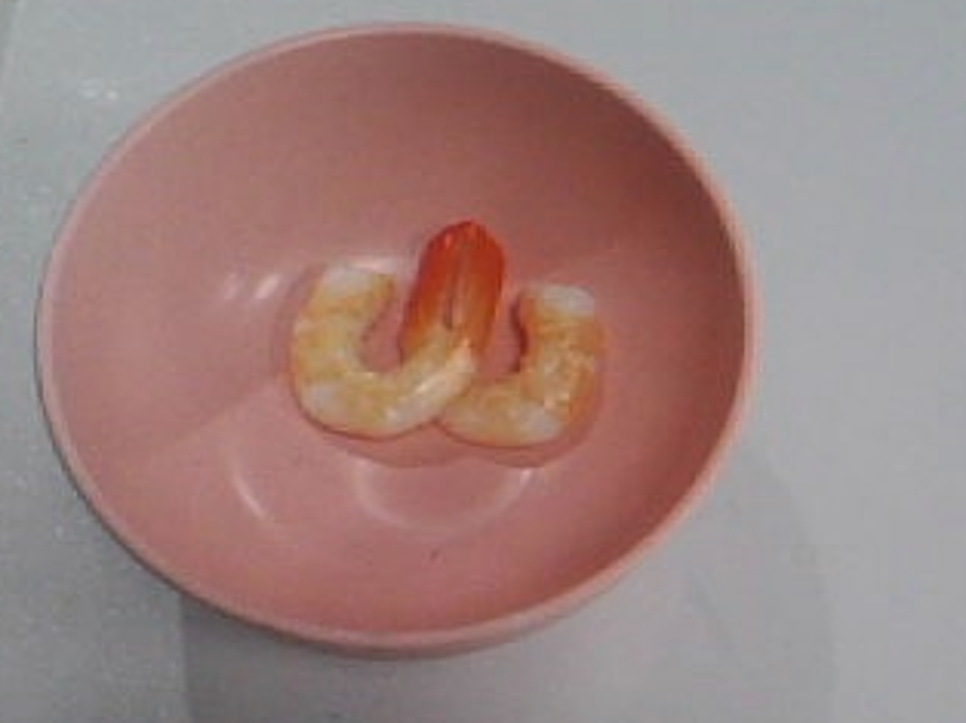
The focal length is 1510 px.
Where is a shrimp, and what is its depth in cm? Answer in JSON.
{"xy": [533, 404], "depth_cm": 32.7}
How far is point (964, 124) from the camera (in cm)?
38.0
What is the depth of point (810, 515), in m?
0.333
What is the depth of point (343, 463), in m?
0.327
